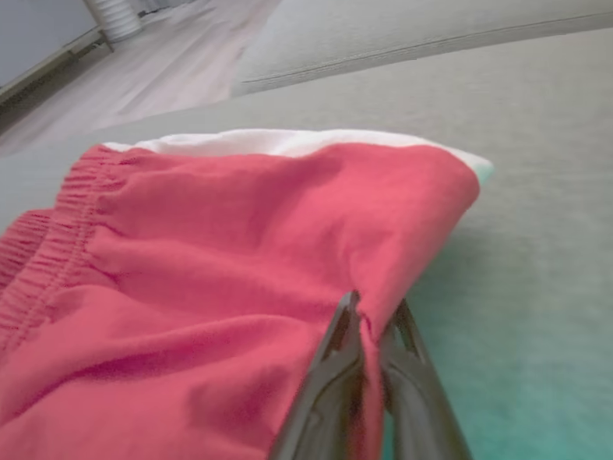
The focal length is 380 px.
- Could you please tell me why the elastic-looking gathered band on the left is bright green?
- The gathered band is actually pinkish red, not green.
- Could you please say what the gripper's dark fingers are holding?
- A fold of the fabric
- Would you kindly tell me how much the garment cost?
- I'm sorry, but the photo doesn't show how much the garment cost.
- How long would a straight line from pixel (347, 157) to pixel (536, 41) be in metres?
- 0.237 m
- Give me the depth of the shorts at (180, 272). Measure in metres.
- 0.118 m
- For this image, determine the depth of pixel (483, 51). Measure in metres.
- 0.271 m
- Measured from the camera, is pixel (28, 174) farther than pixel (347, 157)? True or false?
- true
